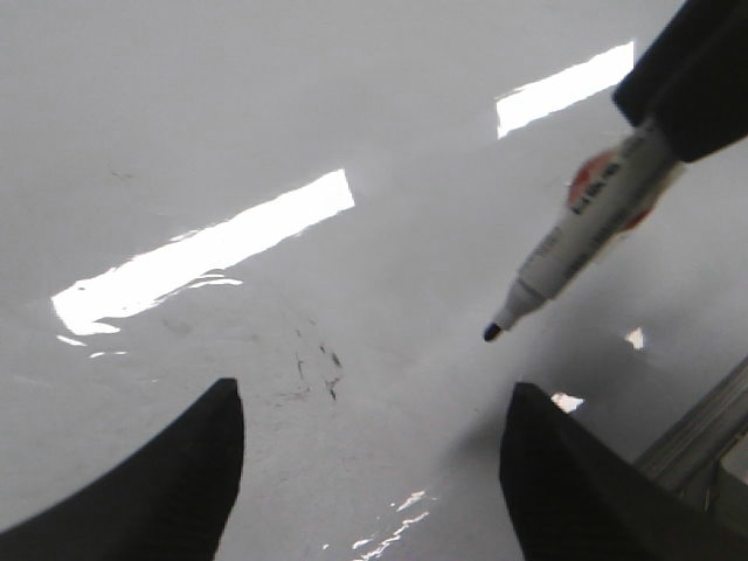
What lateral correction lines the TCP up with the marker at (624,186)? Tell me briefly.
For the marker at (624,186): 0.077 meters right.
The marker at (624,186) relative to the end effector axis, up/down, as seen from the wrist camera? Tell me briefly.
The marker at (624,186) is 0.030 meters up.
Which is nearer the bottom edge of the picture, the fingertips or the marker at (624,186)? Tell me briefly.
The fingertips are closer to the bottom edge than the marker at (624,186).
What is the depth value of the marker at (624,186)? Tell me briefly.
Looks like 0.176 meters.
